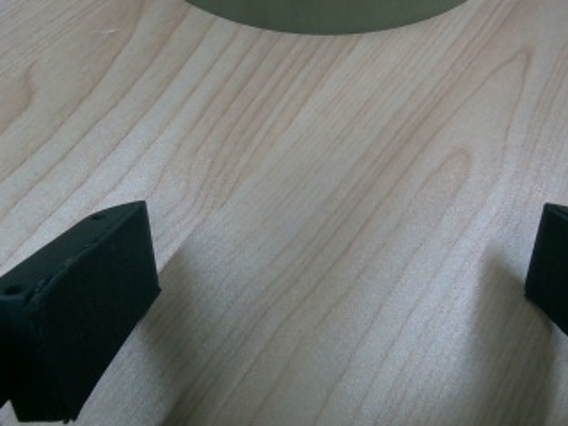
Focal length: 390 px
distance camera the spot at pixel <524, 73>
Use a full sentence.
Measured from the camera, the spot at pixel <524, 73> is 0.121 m away.
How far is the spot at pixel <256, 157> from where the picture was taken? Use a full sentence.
The photo places the spot at pixel <256, 157> at a depth of 0.113 m.
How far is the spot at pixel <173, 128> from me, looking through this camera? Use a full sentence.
Along the camera's viewing axis, the spot at pixel <173, 128> is 0.118 m out.
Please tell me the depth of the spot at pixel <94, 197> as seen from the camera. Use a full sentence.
The distance between the lens and the spot at pixel <94, 197> is 0.110 m.
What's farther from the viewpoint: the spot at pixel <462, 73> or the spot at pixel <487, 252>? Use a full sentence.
Comparing the spot at pixel <462, 73> with the spot at pixel <487, 252>, the object at greater depth is the spot at pixel <462, 73>.
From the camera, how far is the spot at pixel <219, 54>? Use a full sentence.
The range from the camera to the spot at pixel <219, 54> is 0.130 m.
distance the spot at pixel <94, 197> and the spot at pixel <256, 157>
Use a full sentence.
The spot at pixel <94, 197> and the spot at pixel <256, 157> are 0.046 m apart.
